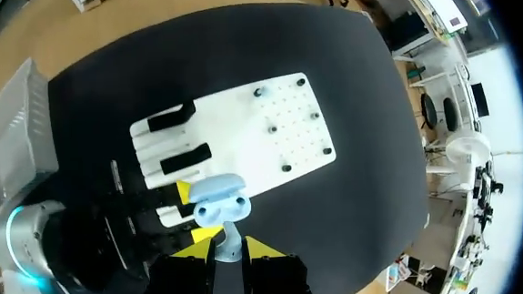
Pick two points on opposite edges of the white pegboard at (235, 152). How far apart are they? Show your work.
Real size ≈ 15.8 cm
Edge pixels: (216, 93), (250, 195)
Apparent size = √((250 - 216)² + (195 - 93)²) = 108 px
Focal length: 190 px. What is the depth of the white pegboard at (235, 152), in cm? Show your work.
Distance = focal length × real size / apparent size = 190 × 15.8 / 108 = 27.8 cm
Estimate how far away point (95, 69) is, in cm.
24.3
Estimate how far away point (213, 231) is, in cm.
17.0
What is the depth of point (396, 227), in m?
0.336
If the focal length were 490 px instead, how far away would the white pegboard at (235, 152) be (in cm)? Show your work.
Distance = focal length × real size / apparent size = 490 × 15.8 / 108 = 71.7 cm
